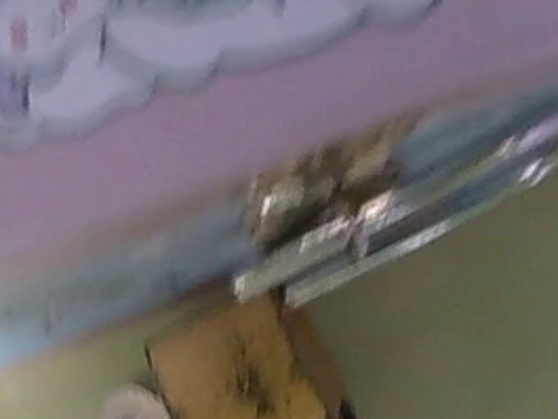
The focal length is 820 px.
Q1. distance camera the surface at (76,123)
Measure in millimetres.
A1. Its depth is about 82 millimetres.

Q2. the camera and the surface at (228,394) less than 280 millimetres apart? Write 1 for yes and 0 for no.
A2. 1

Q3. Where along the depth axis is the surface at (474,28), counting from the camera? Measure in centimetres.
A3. It's 8.0 centimetres away.

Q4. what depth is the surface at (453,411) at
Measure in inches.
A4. I'd estimate 5.7 inches.

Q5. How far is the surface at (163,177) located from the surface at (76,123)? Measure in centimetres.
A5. Estimated: 1.1 centimetres.

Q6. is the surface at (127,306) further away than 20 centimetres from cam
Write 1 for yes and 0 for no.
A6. 0

